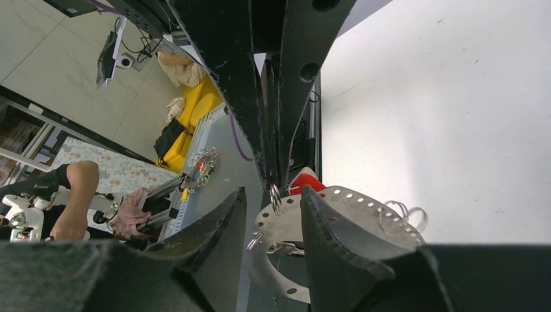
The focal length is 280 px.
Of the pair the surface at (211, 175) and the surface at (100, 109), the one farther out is the surface at (100, 109).
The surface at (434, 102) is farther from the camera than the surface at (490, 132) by 7.6 cm.
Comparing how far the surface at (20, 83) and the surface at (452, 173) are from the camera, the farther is the surface at (20, 83).
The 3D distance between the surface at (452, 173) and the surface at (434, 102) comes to 12.5 cm.
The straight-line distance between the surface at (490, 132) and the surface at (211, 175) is 65.3 cm.
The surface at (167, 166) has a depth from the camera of 253.6 cm.
